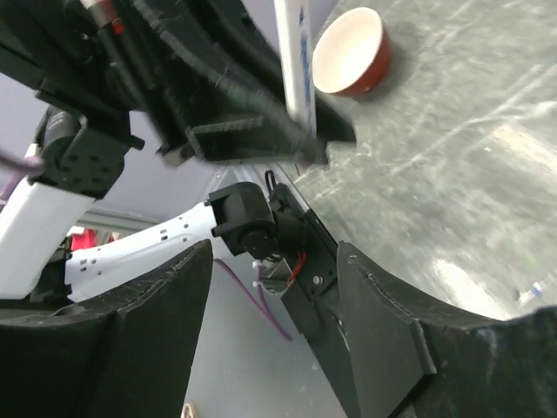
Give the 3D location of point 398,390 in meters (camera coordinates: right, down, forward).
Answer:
(0.023, 0.038, 0.069)

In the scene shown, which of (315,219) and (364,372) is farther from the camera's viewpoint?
(315,219)

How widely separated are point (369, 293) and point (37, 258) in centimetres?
36.9

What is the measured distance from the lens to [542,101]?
1.071 feet

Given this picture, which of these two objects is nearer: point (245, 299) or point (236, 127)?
point (236, 127)

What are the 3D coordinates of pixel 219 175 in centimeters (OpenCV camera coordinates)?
(-14.1, -6.9, 74.1)

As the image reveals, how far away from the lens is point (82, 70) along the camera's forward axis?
8.73 inches

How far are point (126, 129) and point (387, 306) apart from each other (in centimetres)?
25.1

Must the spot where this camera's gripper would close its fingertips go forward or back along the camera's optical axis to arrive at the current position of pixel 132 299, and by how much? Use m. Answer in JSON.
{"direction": "back", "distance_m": 0.065}

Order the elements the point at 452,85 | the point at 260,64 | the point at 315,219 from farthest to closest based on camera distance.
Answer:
the point at 315,219 > the point at 452,85 > the point at 260,64

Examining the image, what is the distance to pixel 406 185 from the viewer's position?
0.415 meters

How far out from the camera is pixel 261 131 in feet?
0.565

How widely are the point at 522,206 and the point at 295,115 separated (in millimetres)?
277

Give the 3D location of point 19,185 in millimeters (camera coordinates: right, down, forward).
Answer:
(-225, -18, 286)

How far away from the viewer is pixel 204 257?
0.138 m

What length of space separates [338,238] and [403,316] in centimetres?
40.7

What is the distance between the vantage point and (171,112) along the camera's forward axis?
190 mm

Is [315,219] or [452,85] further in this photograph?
[315,219]

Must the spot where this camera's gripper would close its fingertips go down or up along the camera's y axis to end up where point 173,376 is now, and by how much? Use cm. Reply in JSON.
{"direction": "down", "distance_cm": 3.2}

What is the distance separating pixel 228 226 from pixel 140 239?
11.2 centimetres

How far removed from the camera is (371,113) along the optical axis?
47.8 centimetres

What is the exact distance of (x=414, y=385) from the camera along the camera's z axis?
0.062 m

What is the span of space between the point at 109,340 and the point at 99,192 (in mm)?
265

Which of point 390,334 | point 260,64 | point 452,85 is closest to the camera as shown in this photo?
point 390,334

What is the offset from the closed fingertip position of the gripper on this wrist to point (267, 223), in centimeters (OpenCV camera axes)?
(-1.6, 0.1, 26.8)

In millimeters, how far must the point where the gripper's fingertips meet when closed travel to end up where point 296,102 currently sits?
67

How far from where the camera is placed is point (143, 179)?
2.256 ft
